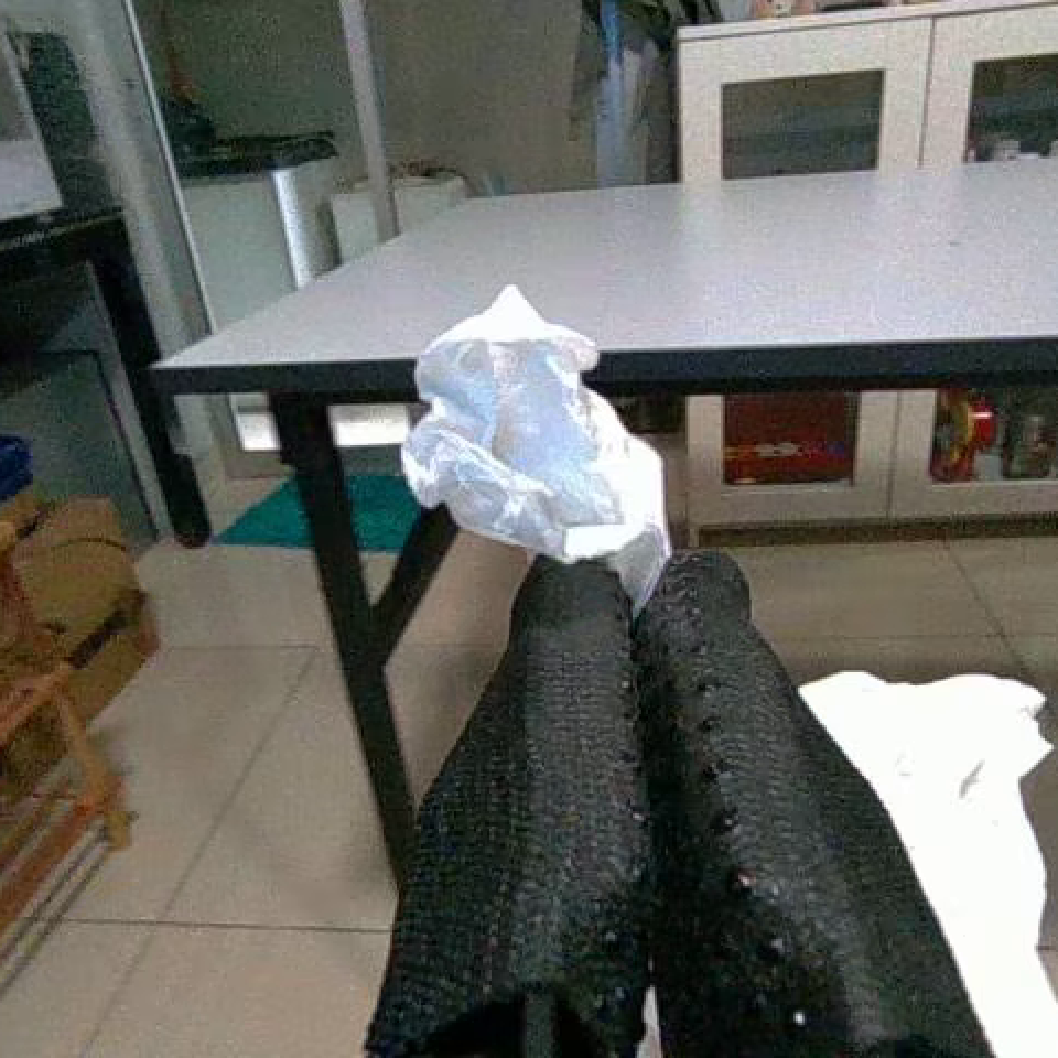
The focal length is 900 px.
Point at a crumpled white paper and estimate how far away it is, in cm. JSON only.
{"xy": [521, 441], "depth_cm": 9.6}
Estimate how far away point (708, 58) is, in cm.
127.7
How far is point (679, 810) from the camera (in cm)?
6.2
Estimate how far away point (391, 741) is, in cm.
71.8
